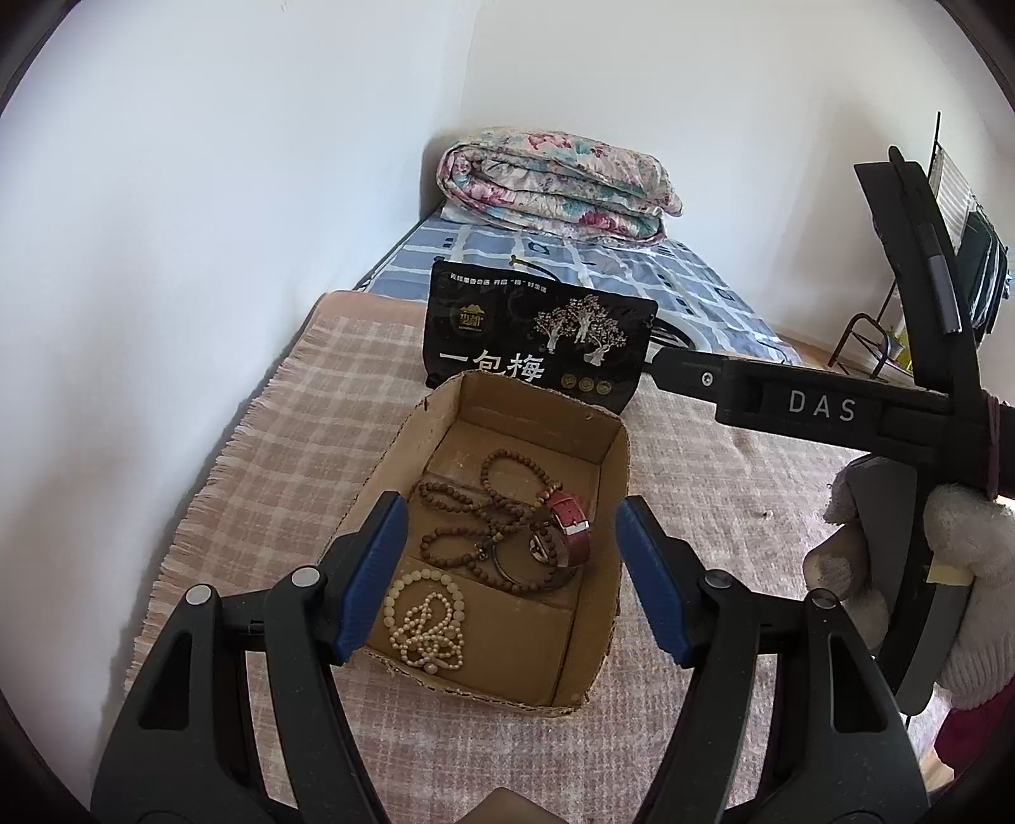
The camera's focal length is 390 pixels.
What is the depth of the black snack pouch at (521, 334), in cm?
41.3
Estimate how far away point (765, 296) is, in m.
1.681
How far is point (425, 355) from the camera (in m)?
0.409
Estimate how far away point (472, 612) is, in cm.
24.6
